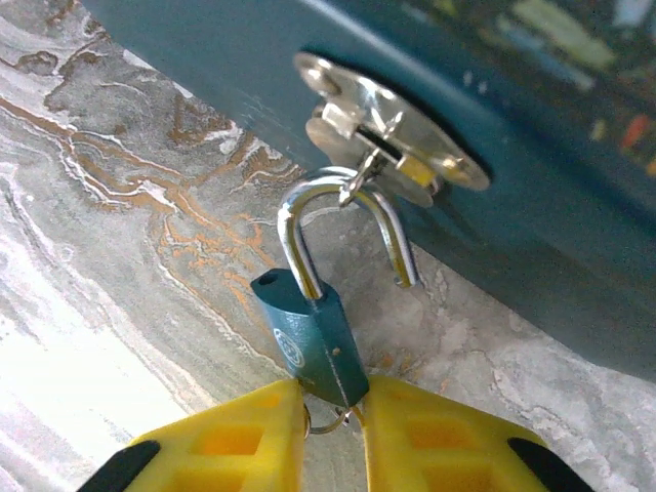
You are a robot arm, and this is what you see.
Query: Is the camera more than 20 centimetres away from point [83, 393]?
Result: Nope
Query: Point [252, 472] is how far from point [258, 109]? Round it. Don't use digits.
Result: Seven centimetres
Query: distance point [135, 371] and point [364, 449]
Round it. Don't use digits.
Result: Six centimetres
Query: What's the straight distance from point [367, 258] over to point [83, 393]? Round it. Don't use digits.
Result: Eight centimetres
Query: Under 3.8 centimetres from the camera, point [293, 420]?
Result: Nope
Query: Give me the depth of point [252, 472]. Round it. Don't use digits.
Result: Six centimetres
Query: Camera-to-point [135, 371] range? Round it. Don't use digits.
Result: Ten centimetres
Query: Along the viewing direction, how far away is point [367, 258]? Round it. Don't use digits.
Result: Ten centimetres
